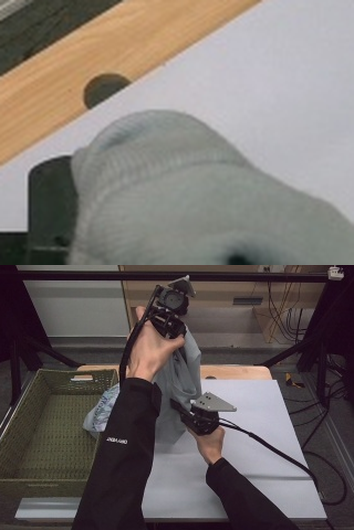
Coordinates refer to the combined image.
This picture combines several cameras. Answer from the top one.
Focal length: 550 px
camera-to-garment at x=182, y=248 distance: 2.7 inches
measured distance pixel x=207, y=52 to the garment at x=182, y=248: 19.0 inches
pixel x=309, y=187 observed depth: 19.1 inches
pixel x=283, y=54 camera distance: 21.4 inches
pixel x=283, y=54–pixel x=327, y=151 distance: 3.9 inches
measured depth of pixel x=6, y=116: 20.5 inches
